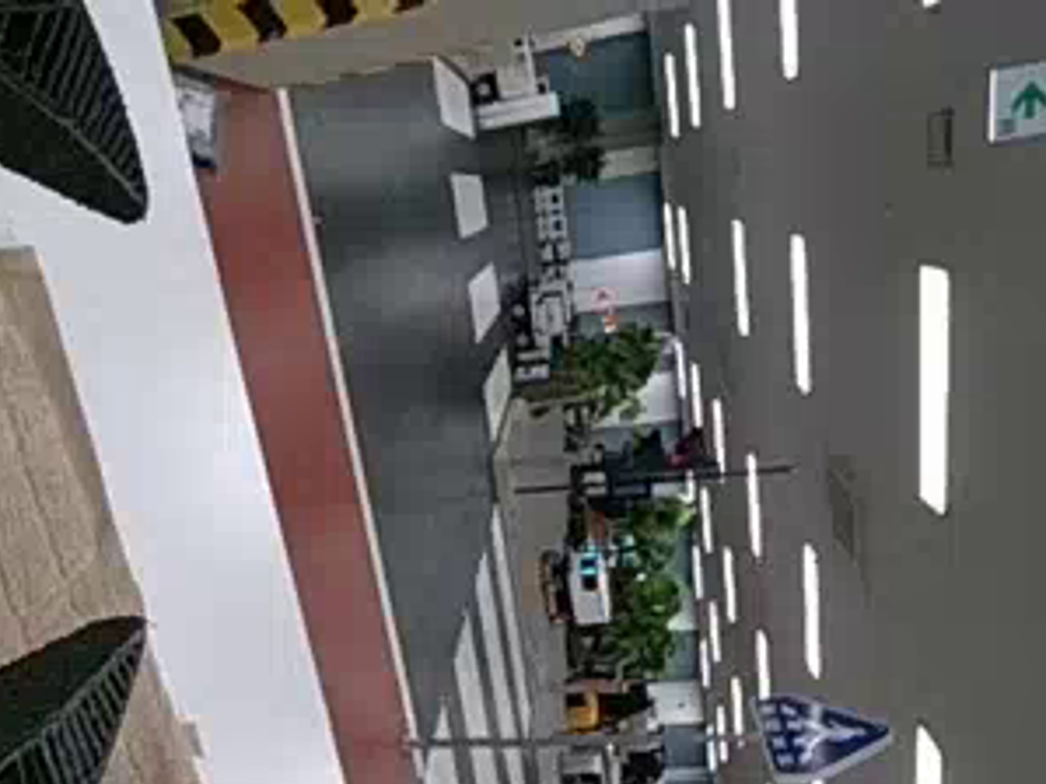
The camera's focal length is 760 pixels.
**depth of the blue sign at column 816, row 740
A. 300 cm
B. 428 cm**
A. 300 cm

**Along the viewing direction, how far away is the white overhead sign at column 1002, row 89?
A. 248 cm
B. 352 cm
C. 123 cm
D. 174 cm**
A. 248 cm

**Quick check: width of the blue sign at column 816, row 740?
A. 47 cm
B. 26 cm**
A. 47 cm

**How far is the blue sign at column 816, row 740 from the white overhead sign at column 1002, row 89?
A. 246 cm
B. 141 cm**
A. 246 cm

